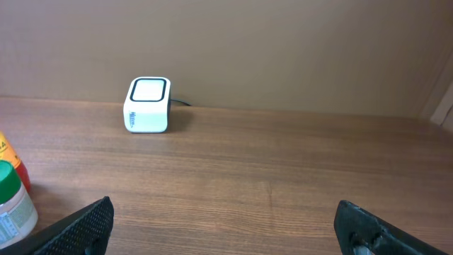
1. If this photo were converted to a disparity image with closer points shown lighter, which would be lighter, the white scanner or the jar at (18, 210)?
the jar
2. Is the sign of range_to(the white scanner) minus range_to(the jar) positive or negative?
positive
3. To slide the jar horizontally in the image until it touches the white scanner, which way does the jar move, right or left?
right
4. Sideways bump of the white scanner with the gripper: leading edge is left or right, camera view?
left
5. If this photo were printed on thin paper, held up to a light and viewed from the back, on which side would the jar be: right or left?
right
